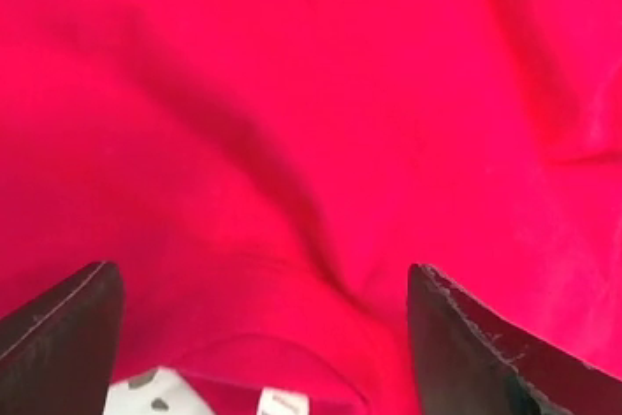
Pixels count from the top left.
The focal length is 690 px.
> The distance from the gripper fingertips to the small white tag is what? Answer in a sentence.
The distance separating the small white tag from the fingertips is 3.4 inches.
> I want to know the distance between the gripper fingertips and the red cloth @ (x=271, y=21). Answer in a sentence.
The red cloth sits 3.6 inches from the gripper's fingertips.
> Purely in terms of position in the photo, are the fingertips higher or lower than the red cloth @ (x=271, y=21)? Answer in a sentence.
In the photo, the fingertips appear lower than the red cloth @ (x=271, y=21).
